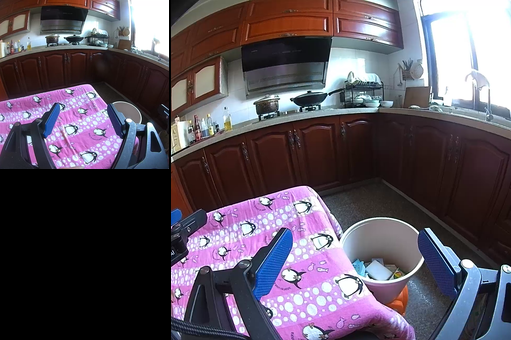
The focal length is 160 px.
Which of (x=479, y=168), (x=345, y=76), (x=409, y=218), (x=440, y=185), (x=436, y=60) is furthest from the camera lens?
(x=345, y=76)

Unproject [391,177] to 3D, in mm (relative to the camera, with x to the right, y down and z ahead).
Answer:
(490, 68, 1515)

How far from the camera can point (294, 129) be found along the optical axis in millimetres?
1251

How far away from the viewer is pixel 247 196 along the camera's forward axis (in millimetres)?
1260

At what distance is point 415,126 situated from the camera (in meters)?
1.078

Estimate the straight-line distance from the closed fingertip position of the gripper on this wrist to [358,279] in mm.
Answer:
219

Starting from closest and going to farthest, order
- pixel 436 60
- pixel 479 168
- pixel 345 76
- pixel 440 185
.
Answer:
pixel 479 168, pixel 440 185, pixel 436 60, pixel 345 76

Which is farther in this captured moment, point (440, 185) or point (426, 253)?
point (440, 185)

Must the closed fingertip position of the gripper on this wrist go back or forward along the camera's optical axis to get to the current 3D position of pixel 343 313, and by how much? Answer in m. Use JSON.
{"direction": "forward", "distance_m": 0.069}

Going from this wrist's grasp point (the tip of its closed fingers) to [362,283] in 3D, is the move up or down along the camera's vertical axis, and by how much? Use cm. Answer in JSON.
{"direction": "down", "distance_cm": 17.2}

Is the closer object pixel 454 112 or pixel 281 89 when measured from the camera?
pixel 454 112

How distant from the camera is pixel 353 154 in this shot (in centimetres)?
153.4

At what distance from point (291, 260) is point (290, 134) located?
1.097m

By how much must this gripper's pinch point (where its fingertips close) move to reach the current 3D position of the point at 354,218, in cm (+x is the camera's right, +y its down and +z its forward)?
(9.1, 33.8, 112.2)

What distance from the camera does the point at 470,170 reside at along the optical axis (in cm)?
71.2

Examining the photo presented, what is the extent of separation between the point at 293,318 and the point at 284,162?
48.58 inches

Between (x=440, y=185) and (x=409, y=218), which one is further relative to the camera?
(x=409, y=218)

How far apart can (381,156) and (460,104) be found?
988mm

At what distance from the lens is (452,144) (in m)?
0.799

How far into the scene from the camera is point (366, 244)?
564 mm

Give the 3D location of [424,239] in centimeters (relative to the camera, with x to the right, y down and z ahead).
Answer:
(5.6, 4.7, 9.2)

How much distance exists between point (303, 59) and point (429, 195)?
1745mm

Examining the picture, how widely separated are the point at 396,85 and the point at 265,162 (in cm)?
181.1

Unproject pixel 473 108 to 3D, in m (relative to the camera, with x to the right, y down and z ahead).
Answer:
(1.174, -0.600, 1.011)

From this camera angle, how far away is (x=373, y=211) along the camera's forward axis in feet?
4.250

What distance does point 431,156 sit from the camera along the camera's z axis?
994mm

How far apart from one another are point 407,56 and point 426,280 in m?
2.241
